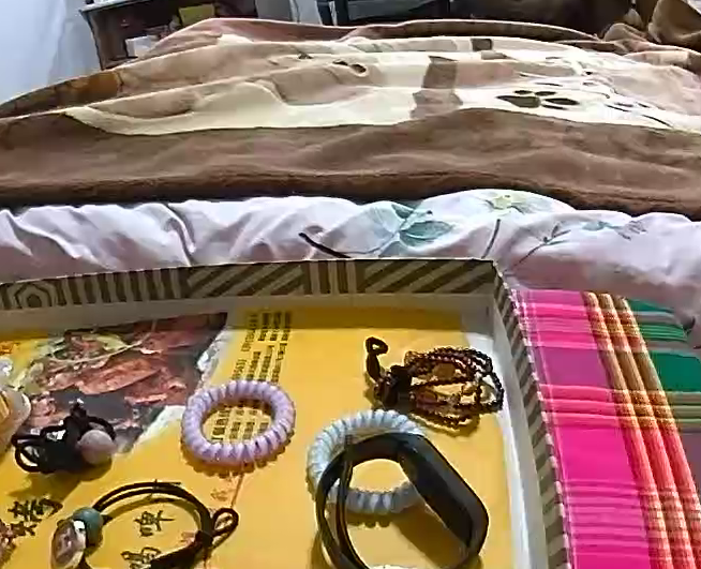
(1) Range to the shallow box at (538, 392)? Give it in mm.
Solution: Maybe 252 mm.
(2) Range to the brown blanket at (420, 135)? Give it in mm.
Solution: Maybe 846 mm.
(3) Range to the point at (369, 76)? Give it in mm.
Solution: Maybe 1128 mm.
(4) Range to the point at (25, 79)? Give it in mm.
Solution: Maybe 2025 mm.
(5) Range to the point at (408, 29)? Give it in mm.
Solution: Maybe 1776 mm.
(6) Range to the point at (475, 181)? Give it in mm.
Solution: Maybe 696 mm.
